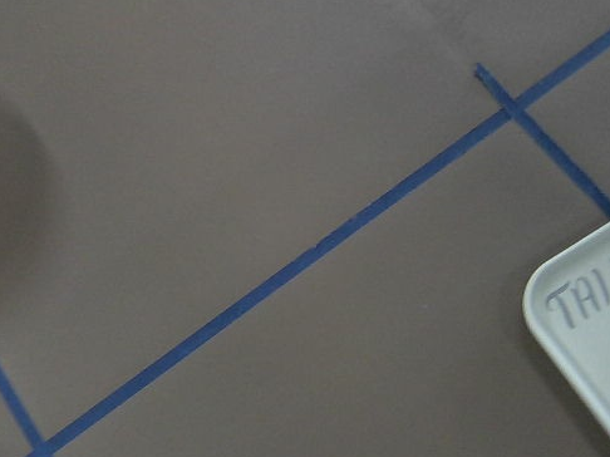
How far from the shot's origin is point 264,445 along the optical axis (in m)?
0.37

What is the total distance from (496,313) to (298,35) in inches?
9.52

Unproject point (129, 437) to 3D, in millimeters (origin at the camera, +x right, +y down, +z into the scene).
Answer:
(-117, 139, 378)

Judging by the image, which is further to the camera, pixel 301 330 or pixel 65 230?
pixel 65 230

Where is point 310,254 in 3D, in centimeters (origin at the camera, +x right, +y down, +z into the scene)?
(0.4, 1.8, 39.8)

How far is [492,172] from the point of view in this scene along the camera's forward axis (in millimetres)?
401

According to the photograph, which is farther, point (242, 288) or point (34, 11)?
point (34, 11)

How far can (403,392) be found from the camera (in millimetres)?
372

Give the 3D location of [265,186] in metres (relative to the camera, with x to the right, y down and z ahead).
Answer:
(-0.028, -0.030, 0.412)

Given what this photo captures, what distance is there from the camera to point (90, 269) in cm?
40.9

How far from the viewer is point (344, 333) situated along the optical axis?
0.38m

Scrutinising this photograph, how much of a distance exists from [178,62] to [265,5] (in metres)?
0.08

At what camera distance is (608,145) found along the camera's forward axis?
398mm

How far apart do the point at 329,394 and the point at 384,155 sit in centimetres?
16.7

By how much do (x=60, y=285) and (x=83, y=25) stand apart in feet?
0.67

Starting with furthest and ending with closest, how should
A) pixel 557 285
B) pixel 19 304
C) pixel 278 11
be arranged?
pixel 278 11 → pixel 19 304 → pixel 557 285

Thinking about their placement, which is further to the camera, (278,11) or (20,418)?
(278,11)

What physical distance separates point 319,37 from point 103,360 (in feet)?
0.91

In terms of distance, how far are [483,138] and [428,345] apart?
146 millimetres

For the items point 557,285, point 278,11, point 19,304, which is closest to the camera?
point 557,285

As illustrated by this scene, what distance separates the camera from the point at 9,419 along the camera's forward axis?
1.273 feet

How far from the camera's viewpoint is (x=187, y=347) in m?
0.39

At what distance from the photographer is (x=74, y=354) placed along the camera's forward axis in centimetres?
39.5
